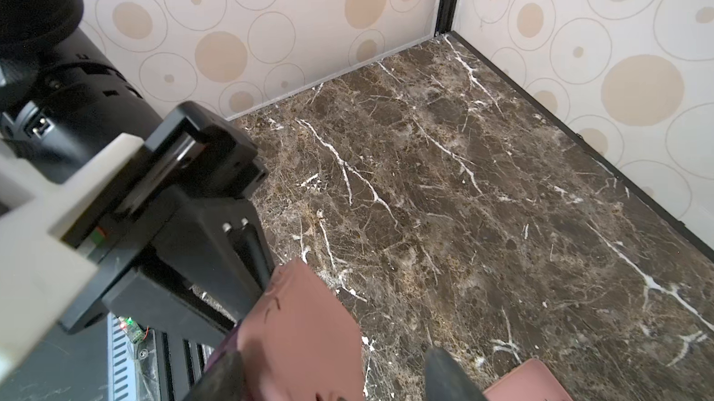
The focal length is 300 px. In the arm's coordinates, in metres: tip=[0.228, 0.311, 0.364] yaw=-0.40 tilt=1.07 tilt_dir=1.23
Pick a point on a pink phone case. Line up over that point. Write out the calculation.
Pink phone case: pixel (299, 360)
Where the gripper would land: (340, 376)
Gap right in the image ≈ -0.014 m
Gap up in the image ≈ 0.004 m
Image right, in the arm's axes = (cos(yaw), sin(yaw)) = (cos(-0.40), sin(-0.40)) = (0.921, -0.389)
Image up, in the arm's axes = (-sin(yaw), cos(yaw)) = (0.389, 0.921)
Move = gap right · image right + gap up · image up = -0.014 · (0.921, -0.389) + 0.004 · (0.389, 0.921) = (-0.011, 0.009) m
Goal = tip + move = (0.228, 0.311) + (-0.011, 0.009) = (0.217, 0.320) m
Length of the move = √((-0.011)² + 0.009²) = 0.014 m
Lined up to begin with (within 0.02 m)? 0.014 < 0.02, so yes
